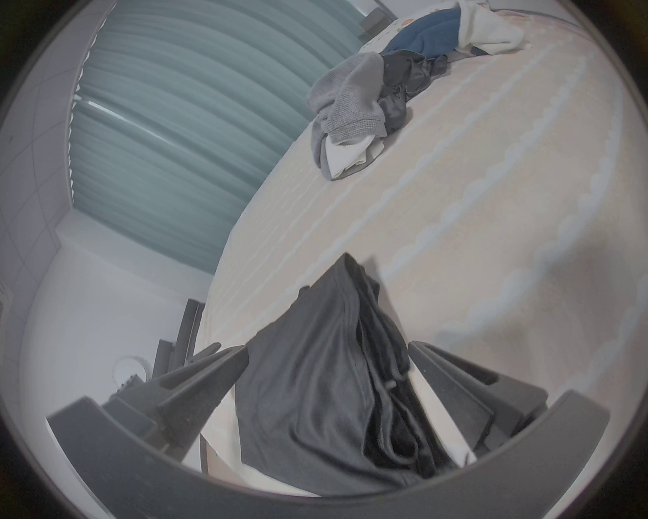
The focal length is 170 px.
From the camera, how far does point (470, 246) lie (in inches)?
4.14

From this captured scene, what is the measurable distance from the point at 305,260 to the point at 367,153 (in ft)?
0.611

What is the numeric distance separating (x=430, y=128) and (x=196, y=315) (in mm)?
2770

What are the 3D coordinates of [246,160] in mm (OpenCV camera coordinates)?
(-657, -840, 1292)

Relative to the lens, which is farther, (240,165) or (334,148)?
(240,165)

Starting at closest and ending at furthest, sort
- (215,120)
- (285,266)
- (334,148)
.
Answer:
(334,148), (285,266), (215,120)

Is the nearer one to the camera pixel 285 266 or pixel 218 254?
pixel 285 266

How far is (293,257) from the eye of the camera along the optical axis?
0.305m

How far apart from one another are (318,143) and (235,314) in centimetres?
46.5

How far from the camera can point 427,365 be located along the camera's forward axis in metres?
0.068

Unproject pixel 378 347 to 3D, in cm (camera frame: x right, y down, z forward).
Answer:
(4.1, 6.5, 12.0)

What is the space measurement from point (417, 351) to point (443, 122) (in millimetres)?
252

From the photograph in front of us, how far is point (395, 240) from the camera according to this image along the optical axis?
16.0 cm

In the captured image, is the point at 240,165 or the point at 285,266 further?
the point at 240,165

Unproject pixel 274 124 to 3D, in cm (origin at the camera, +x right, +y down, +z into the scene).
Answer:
(-37.5, -103.0, 111.4)

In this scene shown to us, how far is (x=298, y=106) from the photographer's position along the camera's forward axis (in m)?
1.036

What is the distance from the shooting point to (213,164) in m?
1.261

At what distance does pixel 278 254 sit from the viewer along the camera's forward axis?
0.361m

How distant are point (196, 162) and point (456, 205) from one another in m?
1.826

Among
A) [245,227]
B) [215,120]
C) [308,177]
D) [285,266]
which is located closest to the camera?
[285,266]

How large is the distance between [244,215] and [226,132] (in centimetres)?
70.9

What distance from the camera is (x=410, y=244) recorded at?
14.6cm

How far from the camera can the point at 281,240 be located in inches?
14.95
